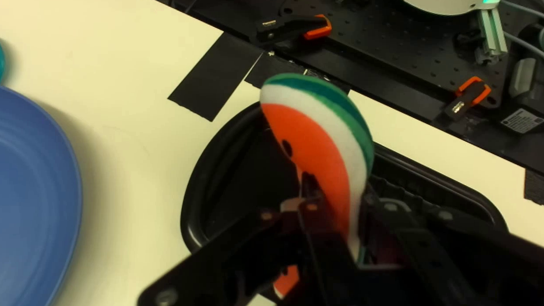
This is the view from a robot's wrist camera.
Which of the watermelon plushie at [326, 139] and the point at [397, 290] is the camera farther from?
The watermelon plushie at [326, 139].

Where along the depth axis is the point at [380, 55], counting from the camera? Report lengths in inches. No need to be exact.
16 inches.

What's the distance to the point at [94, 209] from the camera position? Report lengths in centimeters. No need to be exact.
26 centimeters.

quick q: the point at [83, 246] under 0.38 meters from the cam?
Yes.

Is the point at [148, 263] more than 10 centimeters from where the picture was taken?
Yes.

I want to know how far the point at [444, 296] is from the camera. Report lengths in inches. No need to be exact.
3 inches.

